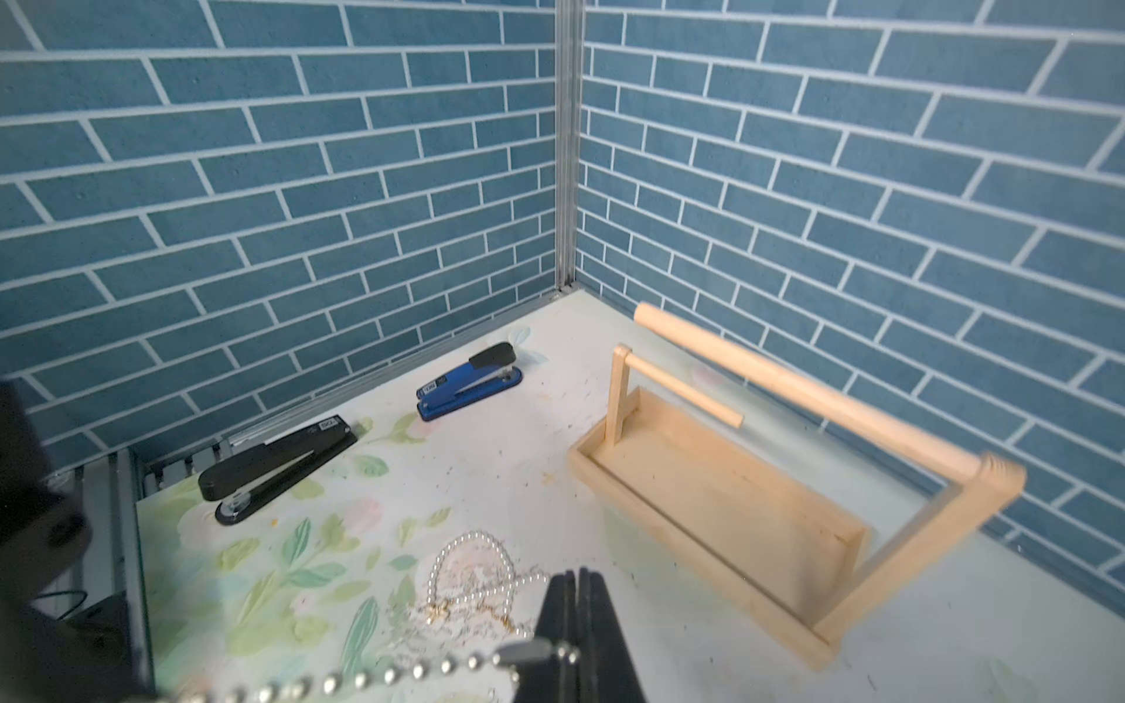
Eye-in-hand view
Input: is the black stapler seen at (277, 466) thinner than 0.025 m across
Output: no
Input: The jewelry display stand seen at (730, 487) is how far from the camera?
Output: about 0.497 m
Input: I want to know how far the blue stapler seen at (469, 379) is from the jewelry display stand seen at (730, 487).
Output: about 0.372 m
Input: The black stapler seen at (277, 466) and the blue stapler seen at (469, 379): which one is nearer to the camera?
Output: the black stapler
